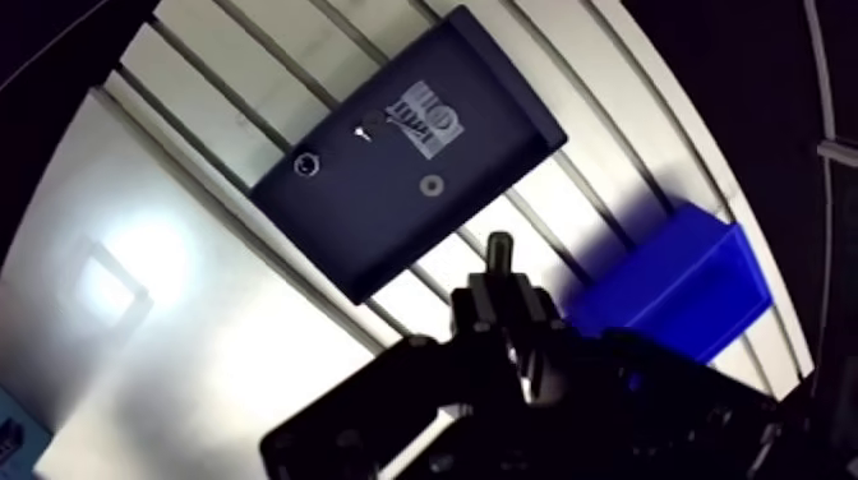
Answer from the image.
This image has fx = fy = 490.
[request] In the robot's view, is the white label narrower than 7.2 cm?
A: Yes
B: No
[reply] A
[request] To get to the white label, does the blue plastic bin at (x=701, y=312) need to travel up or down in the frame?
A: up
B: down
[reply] A
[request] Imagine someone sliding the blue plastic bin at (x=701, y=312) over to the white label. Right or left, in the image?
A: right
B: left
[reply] B
